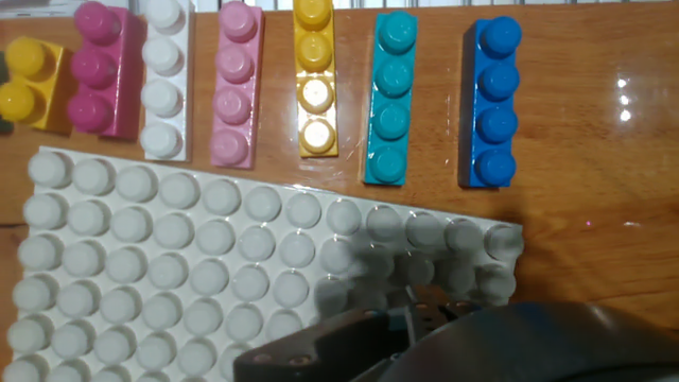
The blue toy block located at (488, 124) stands 56 mm high.
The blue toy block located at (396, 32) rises 58 mm from the tabletop.
